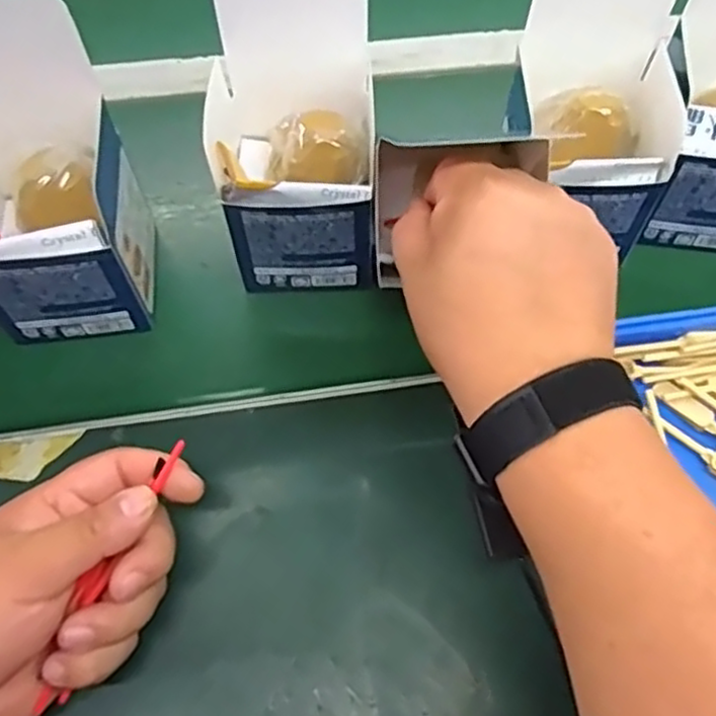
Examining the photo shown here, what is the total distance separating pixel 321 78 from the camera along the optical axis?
400 millimetres

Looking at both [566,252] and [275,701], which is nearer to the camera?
[566,252]

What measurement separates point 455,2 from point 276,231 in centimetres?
50.1

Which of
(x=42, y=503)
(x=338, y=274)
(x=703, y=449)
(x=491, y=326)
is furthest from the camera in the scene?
(x=338, y=274)

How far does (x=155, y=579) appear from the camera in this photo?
1.136 ft

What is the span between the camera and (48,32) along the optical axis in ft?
1.109

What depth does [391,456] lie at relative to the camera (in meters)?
0.406

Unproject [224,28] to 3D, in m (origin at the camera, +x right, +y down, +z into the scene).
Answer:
(-0.073, -0.179, 0.374)

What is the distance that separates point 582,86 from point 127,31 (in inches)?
17.82

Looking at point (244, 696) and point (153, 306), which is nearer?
point (244, 696)

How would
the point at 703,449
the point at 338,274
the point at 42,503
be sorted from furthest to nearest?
the point at 338,274 > the point at 703,449 > the point at 42,503

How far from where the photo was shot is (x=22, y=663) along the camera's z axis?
32.1 cm

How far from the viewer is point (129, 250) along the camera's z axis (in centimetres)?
40.2

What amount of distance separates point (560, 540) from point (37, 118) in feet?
1.112

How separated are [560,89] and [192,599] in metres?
0.353

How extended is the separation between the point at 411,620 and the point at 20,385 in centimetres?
29.0

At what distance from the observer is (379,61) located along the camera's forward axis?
54.5 centimetres

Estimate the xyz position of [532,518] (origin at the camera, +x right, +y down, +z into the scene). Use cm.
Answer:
(6.4, 5.7, 27.0)

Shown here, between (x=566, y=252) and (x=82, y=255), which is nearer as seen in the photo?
(x=566, y=252)

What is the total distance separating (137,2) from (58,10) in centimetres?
36.4

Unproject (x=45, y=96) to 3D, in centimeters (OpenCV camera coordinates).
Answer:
(-16.6, -14.0, 37.5)

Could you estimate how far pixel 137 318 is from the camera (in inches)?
17.31

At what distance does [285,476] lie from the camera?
1.362 ft
